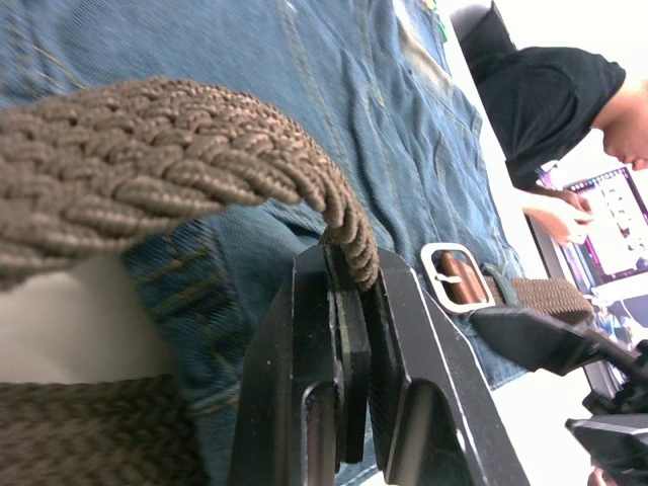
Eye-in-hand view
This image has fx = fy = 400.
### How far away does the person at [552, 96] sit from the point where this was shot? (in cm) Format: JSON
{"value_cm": 87.6}

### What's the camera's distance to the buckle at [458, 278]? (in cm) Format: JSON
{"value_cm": 21.8}

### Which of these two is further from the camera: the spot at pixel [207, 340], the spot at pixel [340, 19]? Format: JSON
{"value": "spot at pixel [340, 19]"}

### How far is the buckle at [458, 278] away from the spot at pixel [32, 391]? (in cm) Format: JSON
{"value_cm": 19.2}

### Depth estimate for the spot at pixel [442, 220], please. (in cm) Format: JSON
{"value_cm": 25.2}

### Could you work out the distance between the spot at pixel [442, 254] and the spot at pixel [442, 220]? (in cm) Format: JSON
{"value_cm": 3.6}

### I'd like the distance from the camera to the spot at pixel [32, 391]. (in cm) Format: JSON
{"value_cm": 8.2}

